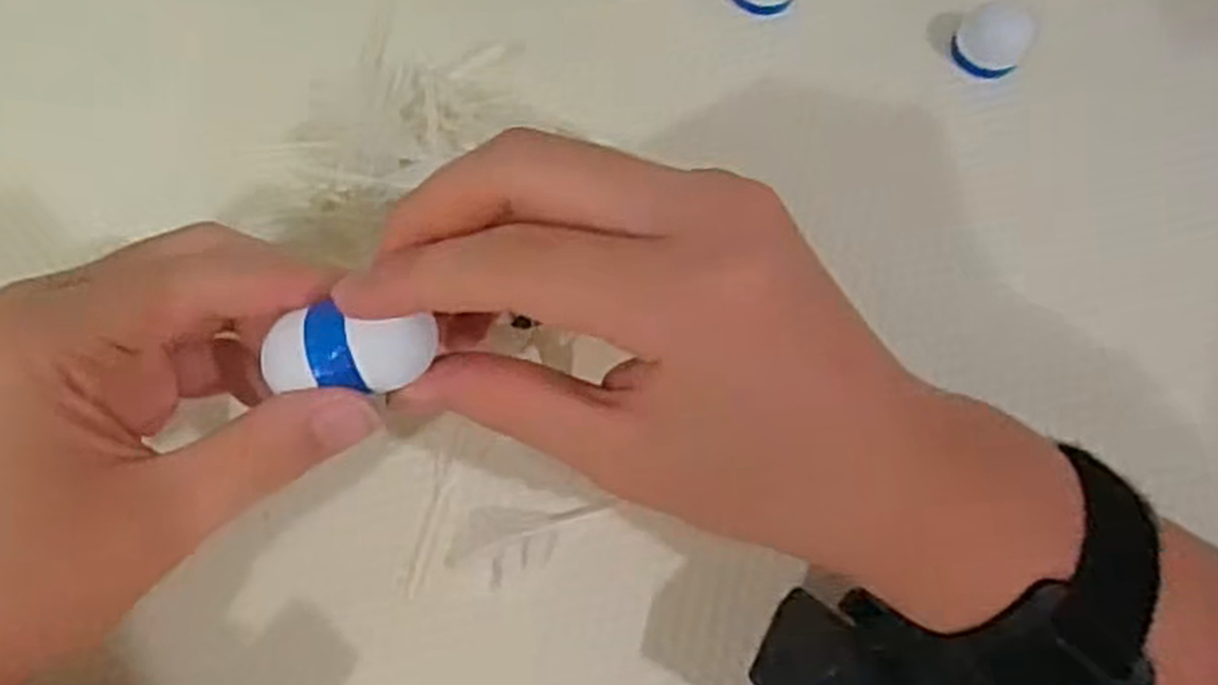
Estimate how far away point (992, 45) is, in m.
0.38
